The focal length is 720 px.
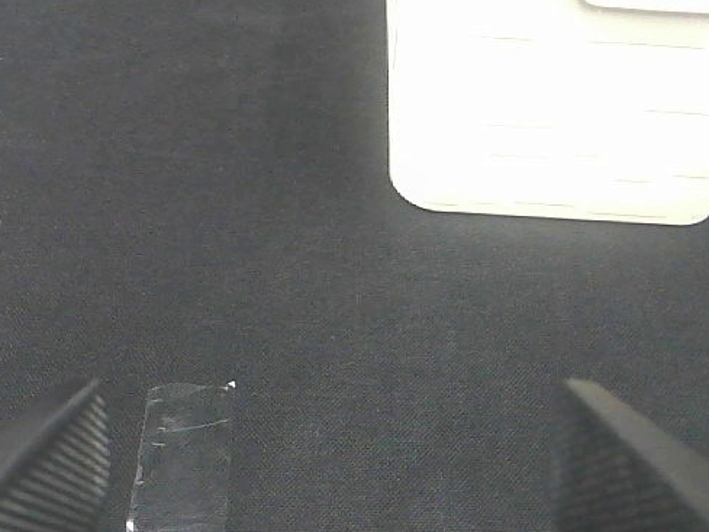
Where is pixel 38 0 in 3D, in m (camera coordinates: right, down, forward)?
(-0.258, -0.216, 0.582)

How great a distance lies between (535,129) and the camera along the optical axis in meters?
0.415

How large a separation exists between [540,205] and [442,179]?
68 mm

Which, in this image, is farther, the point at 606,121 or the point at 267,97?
the point at 267,97

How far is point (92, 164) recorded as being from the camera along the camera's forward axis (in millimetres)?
477

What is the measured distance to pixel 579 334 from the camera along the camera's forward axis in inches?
16.76

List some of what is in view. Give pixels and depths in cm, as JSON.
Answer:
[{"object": "white bin", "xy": [564, 96], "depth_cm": 39.4}]

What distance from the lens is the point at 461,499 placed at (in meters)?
0.361

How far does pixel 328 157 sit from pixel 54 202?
7.12 inches

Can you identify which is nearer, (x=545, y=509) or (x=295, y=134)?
(x=545, y=509)

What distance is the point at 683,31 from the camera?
36.1 cm

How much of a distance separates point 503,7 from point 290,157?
19.2cm

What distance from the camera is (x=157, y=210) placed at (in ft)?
1.500

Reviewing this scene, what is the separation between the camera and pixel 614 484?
0.099 metres

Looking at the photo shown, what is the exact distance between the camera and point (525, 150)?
0.428 meters

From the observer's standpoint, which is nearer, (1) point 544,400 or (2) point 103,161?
(1) point 544,400

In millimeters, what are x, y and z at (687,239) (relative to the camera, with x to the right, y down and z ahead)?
(214, -17, 477)

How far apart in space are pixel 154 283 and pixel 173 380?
66mm
